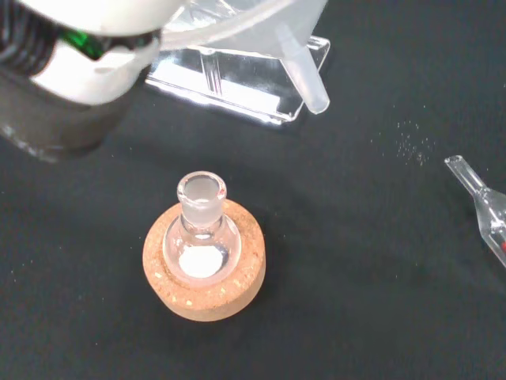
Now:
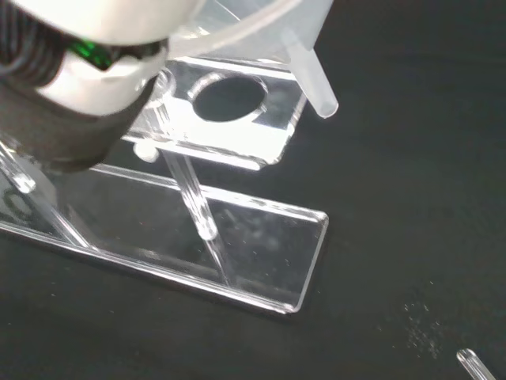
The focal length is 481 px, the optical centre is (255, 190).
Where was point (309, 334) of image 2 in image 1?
[303, 142]
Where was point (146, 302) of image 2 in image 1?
[140, 107]
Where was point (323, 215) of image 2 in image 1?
[326, 42]
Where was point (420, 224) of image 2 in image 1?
[417, 57]
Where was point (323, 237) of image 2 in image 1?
[323, 62]
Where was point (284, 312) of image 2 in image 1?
[280, 122]
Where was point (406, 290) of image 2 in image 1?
[400, 111]
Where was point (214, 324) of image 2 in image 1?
[210, 130]
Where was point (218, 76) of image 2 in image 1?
out of view
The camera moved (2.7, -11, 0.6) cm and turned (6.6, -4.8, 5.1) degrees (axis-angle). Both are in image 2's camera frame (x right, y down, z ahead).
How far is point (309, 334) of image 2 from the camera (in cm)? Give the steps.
In image 1: (303, 142)
Lens distortion: small
Without the rotation = (303, 142) rotated by (-6.6, 4.8, -5.1) degrees = (342, 191)
Shift in y = 191 - 334 = -143 px
Pixels from centre = 191 - 190 = 1 px
Depth = (focal length * move down - pixels from centre * move ahead) / shift = (481 * (-11) - 1 * 0.6) / (-143) = (-5291 - 0.6) / (-143) = -5291.6 / (-143) = 37.0 cm
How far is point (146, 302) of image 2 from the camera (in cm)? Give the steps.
In image 1: (140, 107)
Lens distortion: small
Without the rotation = (140, 107) rotated by (-6.6, 4.8, -5.1) degrees = (179, 172)
Shift in y = 172 - 302 = -130 px
Pixels from centre = 172 - 190 = -18 px
Depth = (focal length * move down - pixels from centre * move ahead) / shift = (481 * (-11) - (-18) * 0.6) / (-130) = (-5291 - (-10.8)) / (-130) = -5280.2 / (-130) = 40.6 cm
